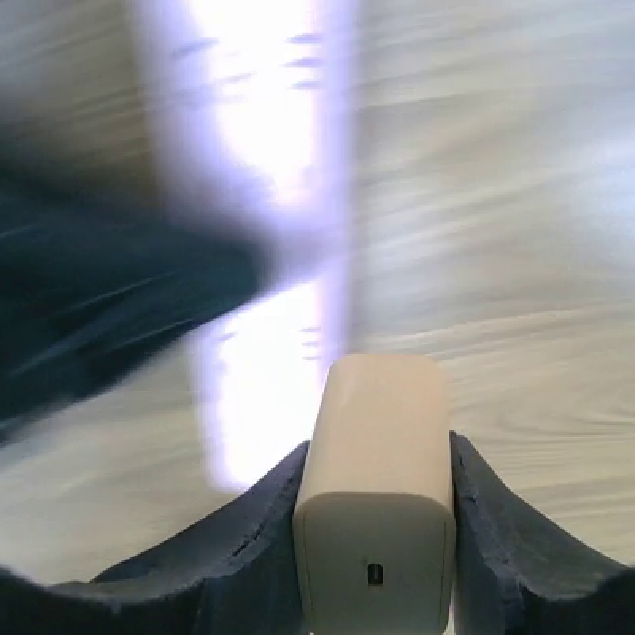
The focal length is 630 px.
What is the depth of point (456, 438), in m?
0.141
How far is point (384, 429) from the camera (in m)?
0.119
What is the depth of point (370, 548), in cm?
10.9
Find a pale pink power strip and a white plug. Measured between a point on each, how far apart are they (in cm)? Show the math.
Pale pink power strip: pixel (246, 64), depth ~ 20.9 cm
White plug: pixel (373, 516), depth ~ 10.5 cm
Gap across the image ~ 13.6 cm
Depth gap = 20.9 - 10.5 = 10.4 cm
Straight-line distance = sqrt(gap across the image**2 + depth gap**2) = sqrt(13.6**2 + 10.4**2) = 17.1 cm
